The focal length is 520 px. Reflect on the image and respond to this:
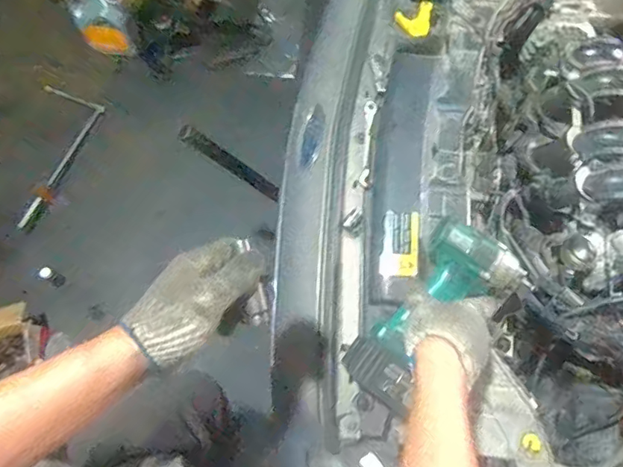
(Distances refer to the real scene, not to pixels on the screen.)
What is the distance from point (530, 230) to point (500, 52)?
1.102 ft

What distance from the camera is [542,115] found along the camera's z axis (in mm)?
895

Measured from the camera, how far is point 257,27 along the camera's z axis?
1937 mm

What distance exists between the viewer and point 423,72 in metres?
0.81

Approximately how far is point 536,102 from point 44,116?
163.2cm

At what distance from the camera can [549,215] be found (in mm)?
901

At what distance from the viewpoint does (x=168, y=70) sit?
75.43 inches

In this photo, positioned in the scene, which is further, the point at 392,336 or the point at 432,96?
the point at 432,96

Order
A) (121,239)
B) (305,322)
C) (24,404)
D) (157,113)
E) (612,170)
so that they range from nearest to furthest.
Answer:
(24,404) < (305,322) < (612,170) < (121,239) < (157,113)

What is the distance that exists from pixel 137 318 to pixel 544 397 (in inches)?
35.72

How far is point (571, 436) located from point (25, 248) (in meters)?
1.60

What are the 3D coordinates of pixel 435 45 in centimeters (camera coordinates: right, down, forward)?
(20.0, -30.3, 83.0)

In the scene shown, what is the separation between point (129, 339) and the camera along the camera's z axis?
433 millimetres

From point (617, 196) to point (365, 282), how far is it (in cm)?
41.7

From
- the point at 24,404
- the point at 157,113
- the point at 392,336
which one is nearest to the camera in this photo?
the point at 24,404

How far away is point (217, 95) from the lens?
197.2cm

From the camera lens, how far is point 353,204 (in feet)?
2.45

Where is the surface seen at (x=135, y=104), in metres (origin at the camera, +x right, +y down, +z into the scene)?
(-0.647, -0.477, 1.952)

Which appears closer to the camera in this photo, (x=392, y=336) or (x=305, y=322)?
(x=392, y=336)

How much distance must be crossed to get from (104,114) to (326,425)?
1590mm

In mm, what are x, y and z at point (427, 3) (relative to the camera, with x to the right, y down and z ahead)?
(190, -375, 839)

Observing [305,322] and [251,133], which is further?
[251,133]

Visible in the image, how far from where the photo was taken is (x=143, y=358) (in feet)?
1.44
